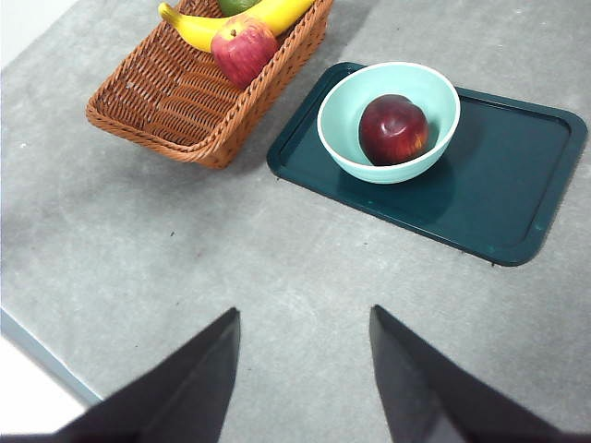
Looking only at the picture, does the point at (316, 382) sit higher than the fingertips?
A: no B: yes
A: no
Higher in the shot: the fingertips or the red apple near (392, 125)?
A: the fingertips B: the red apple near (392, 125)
B: the red apple near (392, 125)
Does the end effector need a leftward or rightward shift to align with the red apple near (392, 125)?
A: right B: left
A: right
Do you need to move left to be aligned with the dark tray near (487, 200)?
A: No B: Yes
A: No
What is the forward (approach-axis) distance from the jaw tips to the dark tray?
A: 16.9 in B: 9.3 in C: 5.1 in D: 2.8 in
B: 9.3 in
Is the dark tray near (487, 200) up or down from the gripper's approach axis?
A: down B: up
A: down
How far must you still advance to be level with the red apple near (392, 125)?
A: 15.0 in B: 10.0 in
B: 10.0 in
